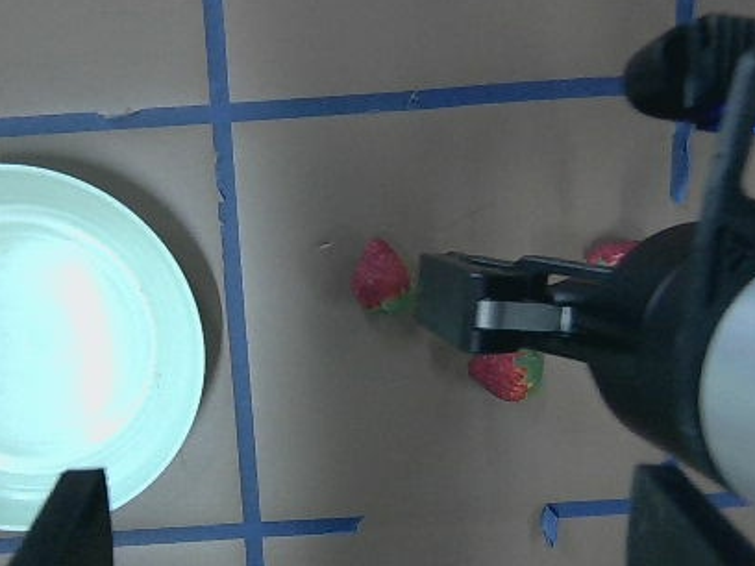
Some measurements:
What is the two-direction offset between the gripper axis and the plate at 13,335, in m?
Shift 0.176 metres to the left and 0.054 metres down.
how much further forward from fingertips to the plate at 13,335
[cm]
It's 30.1 centimetres.
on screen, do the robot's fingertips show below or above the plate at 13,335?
In the photo, the robot's fingertips are below the plate at 13,335.
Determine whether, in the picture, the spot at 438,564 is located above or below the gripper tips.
The spot at 438,564 appears below the gripper tips in the picture.
